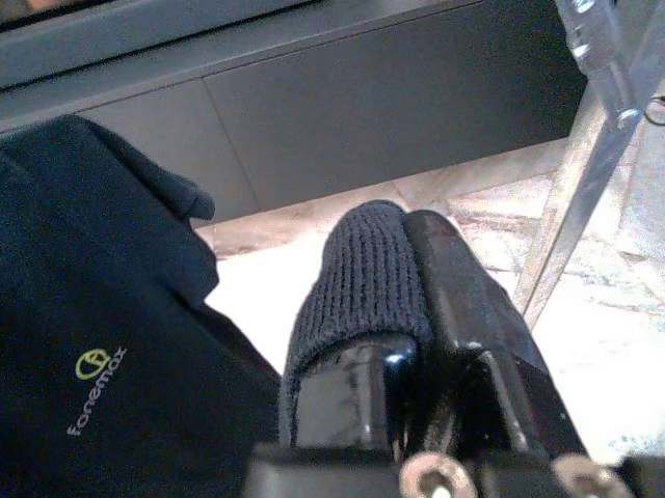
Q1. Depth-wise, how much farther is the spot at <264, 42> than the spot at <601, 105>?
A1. The spot at <264, 42> is more remote from the camera than the spot at <601, 105> by 0.469 metres.

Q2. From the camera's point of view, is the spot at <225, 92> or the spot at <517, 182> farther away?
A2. Comparing how far the spot at <517, 182> and the spot at <225, 92> are from the camera, the farther is the spot at <517, 182>.

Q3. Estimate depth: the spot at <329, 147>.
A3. The spot at <329, 147> sits 0.780 metres from the camera.

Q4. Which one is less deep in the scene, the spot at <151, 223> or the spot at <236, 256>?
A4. Of the spot at <151, 223> and the spot at <236, 256>, the shallower in depth is the spot at <151, 223>.

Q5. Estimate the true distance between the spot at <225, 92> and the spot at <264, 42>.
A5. The 3D distance between the spot at <225, 92> and the spot at <264, 42> comes to 0.101 metres.

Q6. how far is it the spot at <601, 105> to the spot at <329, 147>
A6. The real-world distance between the spot at <601, 105> and the spot at <329, 147> is approximately 0.614 metres.

